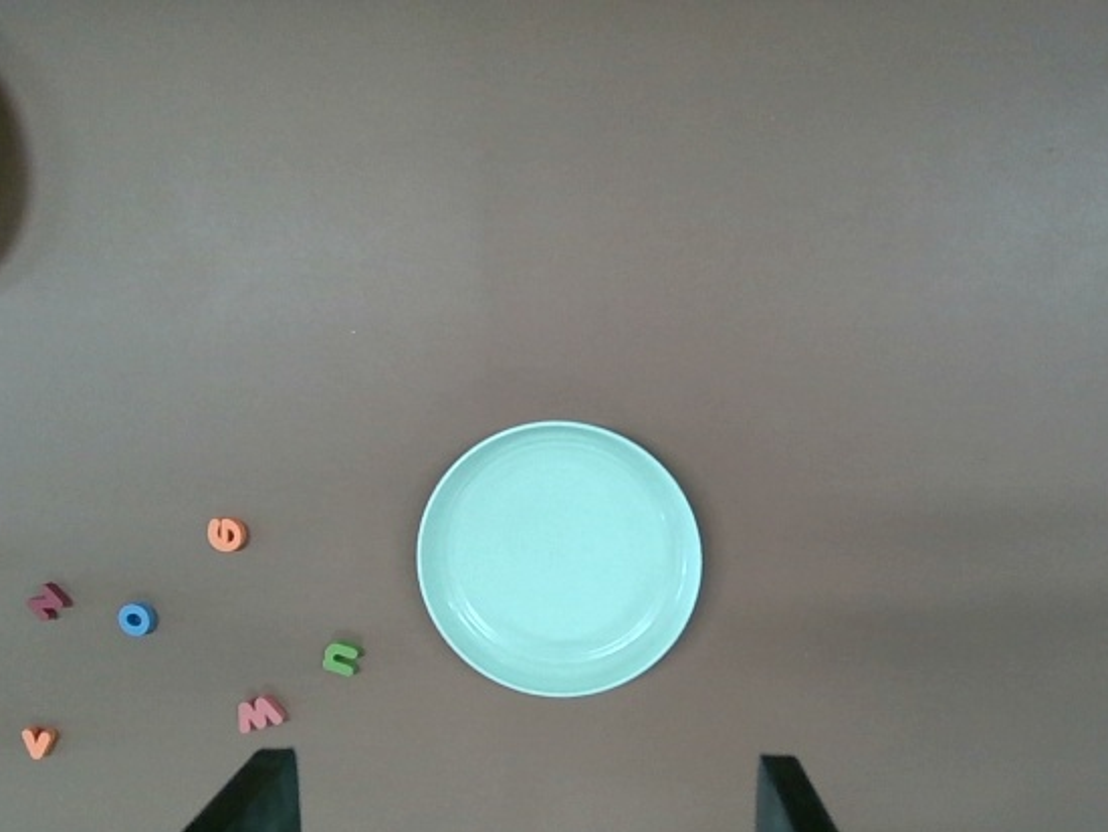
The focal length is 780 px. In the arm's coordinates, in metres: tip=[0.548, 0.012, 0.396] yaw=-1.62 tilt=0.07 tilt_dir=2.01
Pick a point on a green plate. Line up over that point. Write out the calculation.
Green plate: pixel (560, 558)
Where the gripper would land: (602, 488)
Gap right in the image ≈ -0.031 m
Gap up in the image ≈ -0.052 m
Image right, in the arm's axes = (cos(yaw), sin(yaw)) = (cos(-1.62), sin(-1.62)) = (-0.049, -0.999)
Image up, in the arm's axes = (-sin(yaw), cos(yaw)) = (0.999, -0.049)
Move = gap right · image right + gap up · image up = -0.031 · (-0.049, -0.999) + (-0.052) · (0.999, -0.049) = (-0.050, 0.034) m
Goal = tip + move = (0.548, 0.012) + (-0.050, 0.034) = (0.498, 0.046) m
Distance to move = √((-0.050)² + 0.034²) = 0.060 m
Lined up before the move (within 0.02 m)? 0.060 ≥ 0.02, so no
